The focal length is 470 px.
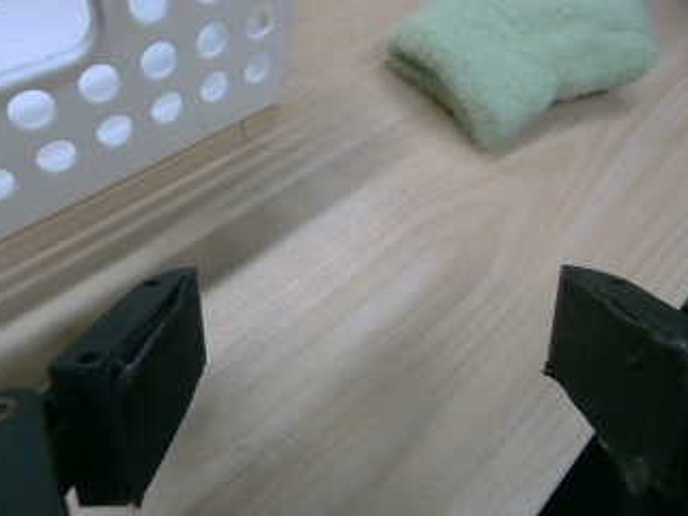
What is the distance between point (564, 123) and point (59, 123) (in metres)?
0.173

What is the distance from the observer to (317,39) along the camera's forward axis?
7.19 inches

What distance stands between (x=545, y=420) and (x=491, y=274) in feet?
0.144

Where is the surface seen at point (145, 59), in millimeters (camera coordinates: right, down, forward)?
(-46, -46, 106)

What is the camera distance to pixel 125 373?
6.3 cm

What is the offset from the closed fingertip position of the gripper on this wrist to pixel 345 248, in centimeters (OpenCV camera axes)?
(-0.9, -1.0, 2.5)

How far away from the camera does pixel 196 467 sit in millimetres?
104

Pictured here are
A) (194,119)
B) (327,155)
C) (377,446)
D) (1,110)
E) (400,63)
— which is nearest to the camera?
(1,110)

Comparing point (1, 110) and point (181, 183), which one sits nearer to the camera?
point (1, 110)

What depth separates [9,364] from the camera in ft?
0.350

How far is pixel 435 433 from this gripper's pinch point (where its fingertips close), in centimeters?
3.9

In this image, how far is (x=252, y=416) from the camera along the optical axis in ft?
0.364

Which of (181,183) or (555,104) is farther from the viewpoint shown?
(555,104)

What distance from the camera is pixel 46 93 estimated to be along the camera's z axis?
96 mm

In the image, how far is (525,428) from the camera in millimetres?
121

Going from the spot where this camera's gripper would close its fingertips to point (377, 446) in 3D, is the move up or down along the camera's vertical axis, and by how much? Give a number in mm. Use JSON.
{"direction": "down", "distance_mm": 38}

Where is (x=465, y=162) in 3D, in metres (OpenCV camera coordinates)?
(0.043, -0.034, 0.164)

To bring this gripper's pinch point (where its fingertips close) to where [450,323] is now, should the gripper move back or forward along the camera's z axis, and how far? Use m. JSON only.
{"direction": "forward", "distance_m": 0.019}

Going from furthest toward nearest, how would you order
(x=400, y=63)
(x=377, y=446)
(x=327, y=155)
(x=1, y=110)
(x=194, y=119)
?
1. (x=400, y=63)
2. (x=327, y=155)
3. (x=194, y=119)
4. (x=377, y=446)
5. (x=1, y=110)

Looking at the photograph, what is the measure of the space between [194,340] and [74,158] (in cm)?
6.1

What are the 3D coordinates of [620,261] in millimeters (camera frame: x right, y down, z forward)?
(92, 1, 155)

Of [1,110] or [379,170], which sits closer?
[1,110]

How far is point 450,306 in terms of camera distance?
13.5cm

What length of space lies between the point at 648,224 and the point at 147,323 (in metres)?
0.169

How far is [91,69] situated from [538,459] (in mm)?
139

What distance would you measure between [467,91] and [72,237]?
0.131 m

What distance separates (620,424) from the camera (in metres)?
0.073
